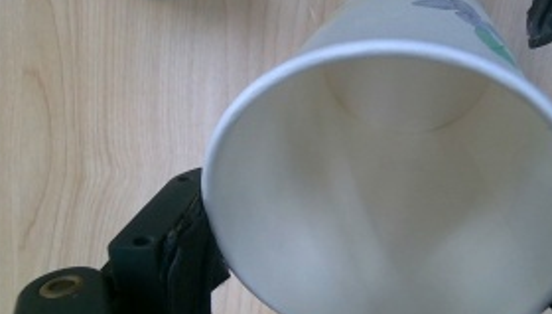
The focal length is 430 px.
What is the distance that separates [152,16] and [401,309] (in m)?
0.200

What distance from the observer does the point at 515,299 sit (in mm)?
77

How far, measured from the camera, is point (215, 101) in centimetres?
23.3

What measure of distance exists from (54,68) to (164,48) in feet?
0.195

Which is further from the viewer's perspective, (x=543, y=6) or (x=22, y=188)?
(x=22, y=188)

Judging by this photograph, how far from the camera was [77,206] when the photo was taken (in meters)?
0.247

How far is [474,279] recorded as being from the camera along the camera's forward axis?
0.281 ft

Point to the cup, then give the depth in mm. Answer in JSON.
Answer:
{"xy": [399, 194], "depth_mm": 120}

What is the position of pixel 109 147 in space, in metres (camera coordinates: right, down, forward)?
(-0.088, -0.005, 0.242)

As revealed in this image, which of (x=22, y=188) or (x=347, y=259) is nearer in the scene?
(x=347, y=259)

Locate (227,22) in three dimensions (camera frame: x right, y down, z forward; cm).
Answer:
(-2.4, -6.8, 23.0)

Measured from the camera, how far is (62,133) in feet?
0.803

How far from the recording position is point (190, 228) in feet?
0.261

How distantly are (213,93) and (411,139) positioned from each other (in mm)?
120

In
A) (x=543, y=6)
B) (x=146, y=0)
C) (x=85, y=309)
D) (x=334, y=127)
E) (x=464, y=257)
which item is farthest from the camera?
(x=146, y=0)

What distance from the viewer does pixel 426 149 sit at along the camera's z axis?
0.138 metres

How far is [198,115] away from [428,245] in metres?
0.163

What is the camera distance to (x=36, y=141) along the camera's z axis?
0.247 m
